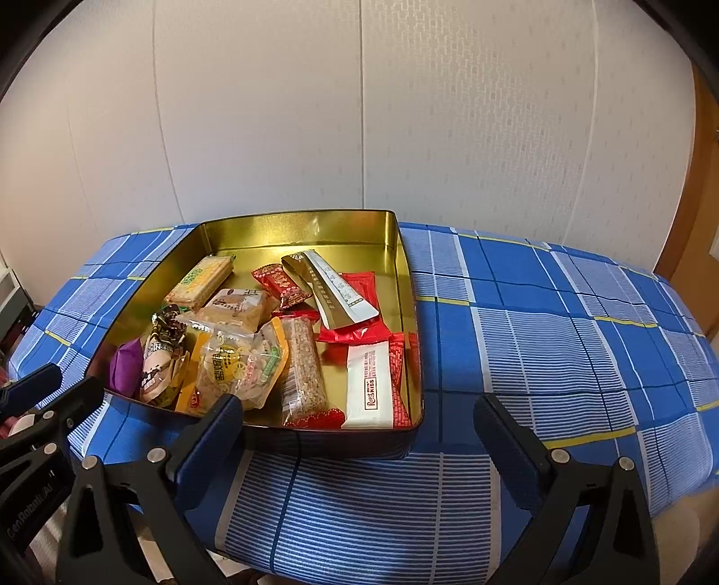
- Which is closest to the camera between the blue-checked table near 562,342 and the spot at pixel 232,361?
- the spot at pixel 232,361
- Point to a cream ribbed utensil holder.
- no cream ribbed utensil holder visible
- Let me know the depth of the spot at pixel 121,331. Round it. Write numbers in words.
- twenty centimetres
